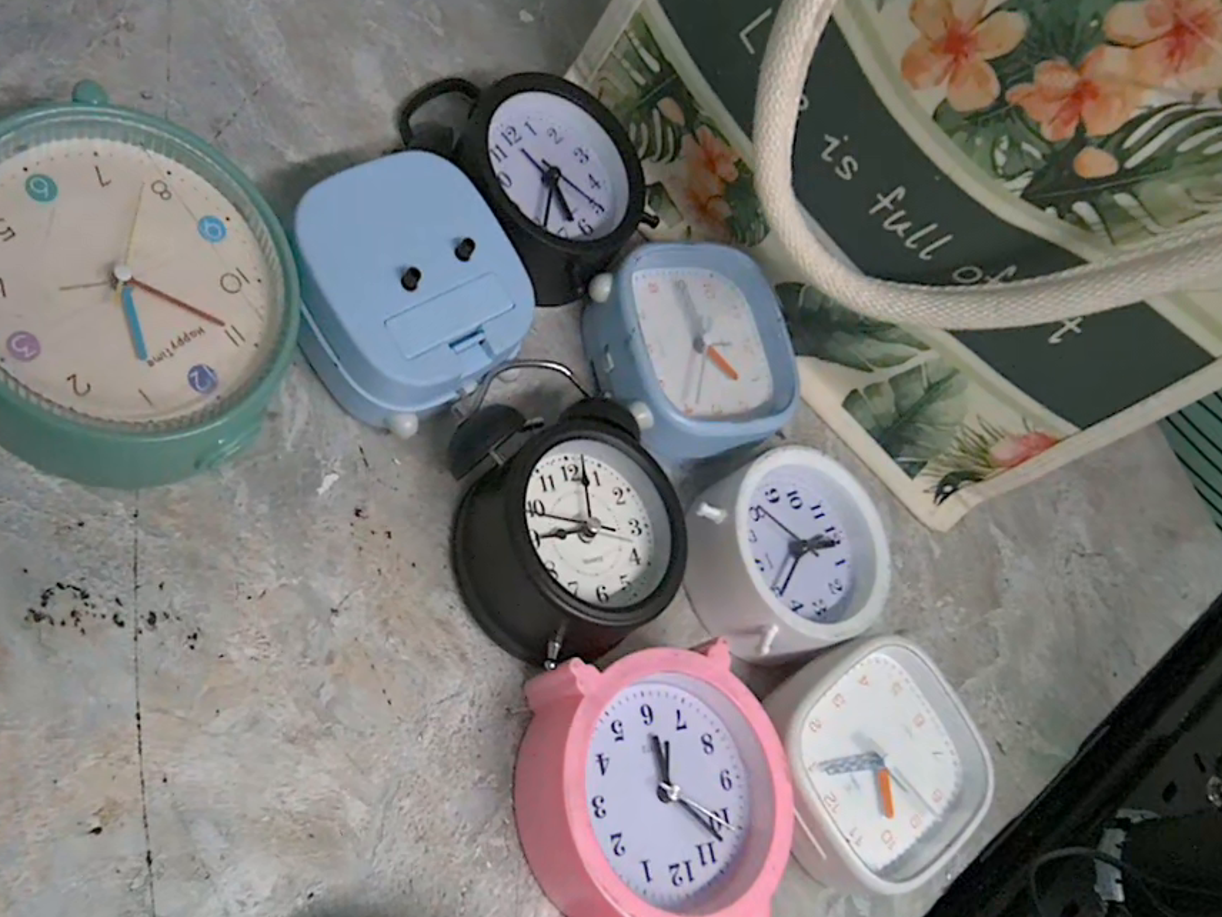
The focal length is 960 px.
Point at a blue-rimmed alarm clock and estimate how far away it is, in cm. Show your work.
Location: (687, 332)
Opposite edges: (654, 244), (724, 452)
Size in pixels = sqrt((724 - 654)**2 + (452 - 244)**2) = 219 px
True size ~ 9.7 cm
Distance = focal length * true size / size in pixels = 960 * 9.7 / 219 = 42.5 cm
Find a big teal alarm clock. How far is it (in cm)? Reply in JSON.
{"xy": [107, 272], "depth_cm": 33.8}
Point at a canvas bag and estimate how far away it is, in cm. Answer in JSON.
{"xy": [1115, 164], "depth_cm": 33.7}
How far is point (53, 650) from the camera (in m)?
0.33
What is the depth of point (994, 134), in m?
0.35
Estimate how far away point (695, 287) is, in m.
0.45
